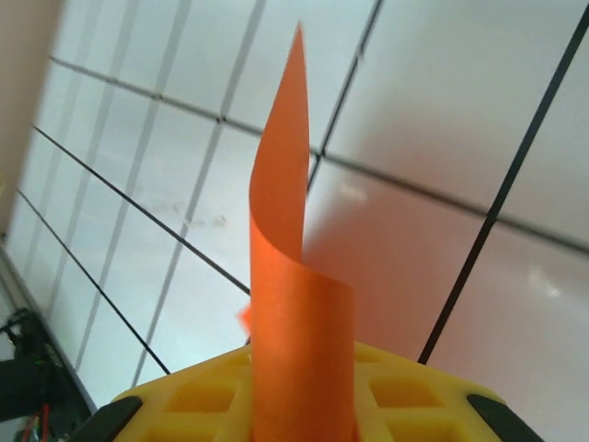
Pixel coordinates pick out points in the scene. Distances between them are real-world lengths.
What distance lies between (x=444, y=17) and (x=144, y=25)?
11.88 inches

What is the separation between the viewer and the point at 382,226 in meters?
0.190

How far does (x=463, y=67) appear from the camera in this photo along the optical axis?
0.563ft

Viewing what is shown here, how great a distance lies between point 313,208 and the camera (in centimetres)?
21.7

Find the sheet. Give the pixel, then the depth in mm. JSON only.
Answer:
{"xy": [299, 314], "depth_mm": 50}

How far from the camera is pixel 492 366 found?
0.154 metres

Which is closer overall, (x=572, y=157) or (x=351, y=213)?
(x=572, y=157)

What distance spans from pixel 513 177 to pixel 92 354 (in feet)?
1.299

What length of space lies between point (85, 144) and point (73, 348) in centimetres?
23.0

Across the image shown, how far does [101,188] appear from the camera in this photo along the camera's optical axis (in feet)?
1.260

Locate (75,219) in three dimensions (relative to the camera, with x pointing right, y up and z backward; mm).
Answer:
(-254, 6, -417)

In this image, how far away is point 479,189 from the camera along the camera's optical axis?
163 millimetres

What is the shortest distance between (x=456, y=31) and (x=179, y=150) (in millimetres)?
219

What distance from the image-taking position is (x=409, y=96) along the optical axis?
0.612 ft

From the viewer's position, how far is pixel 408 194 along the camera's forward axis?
0.183m

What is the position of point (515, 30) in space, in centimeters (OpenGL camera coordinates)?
(9.8, 8.6, -15.9)

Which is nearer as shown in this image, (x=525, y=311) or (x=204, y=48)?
(x=525, y=311)

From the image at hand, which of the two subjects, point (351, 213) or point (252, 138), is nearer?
point (351, 213)
